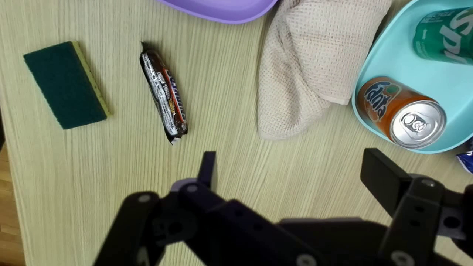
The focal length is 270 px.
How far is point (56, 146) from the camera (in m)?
0.419
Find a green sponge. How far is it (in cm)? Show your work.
Location: (68, 85)
Opposite edges: (44, 96), (91, 74)
Apparent span = sqrt((91 - 44)**2 + (96 - 74)**2) = 52 px
Actual span ~ 7.2 cm
Depth = focal length * actual span / apparent span = 270 * 7.2 / 52 = 37.4 cm
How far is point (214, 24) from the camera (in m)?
0.345
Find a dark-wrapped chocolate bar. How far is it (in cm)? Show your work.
Location: (164, 98)
Opposite edges: (152, 95), (176, 86)
Apparent span = sqrt((176 - 152)**2 + (95 - 86)**2) = 26 px
Actual span ~ 3.4 cm
Depth = focal length * actual span / apparent span = 270 * 3.4 / 26 = 35.3 cm
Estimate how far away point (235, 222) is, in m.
0.083
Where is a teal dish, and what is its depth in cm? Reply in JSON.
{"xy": [425, 82], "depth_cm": 35.9}
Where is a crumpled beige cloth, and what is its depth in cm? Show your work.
Location: (314, 63)
Opposite edges: (265, 41), (355, 81)
Apparent span = sqrt((355 - 265)**2 + (81 - 41)**2) = 98 px
Actual span ~ 11.7 cm
Depth = focal length * actual span / apparent span = 270 * 11.7 / 98 = 32.2 cm
